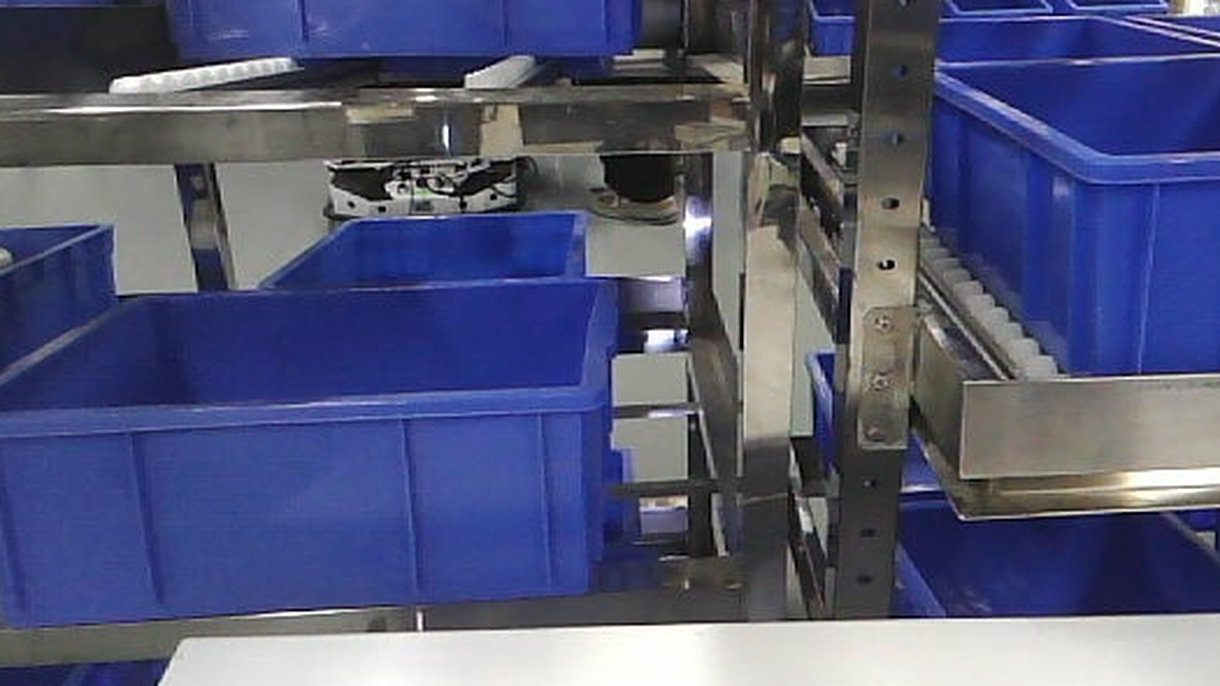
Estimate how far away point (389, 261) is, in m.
1.581
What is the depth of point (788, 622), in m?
0.794
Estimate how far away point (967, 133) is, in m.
1.017
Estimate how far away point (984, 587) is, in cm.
139.9
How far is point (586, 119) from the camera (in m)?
0.757
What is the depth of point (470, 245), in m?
1.573
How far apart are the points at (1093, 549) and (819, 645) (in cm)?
76.5
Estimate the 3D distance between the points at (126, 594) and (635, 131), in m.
0.532
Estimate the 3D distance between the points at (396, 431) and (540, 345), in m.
0.328
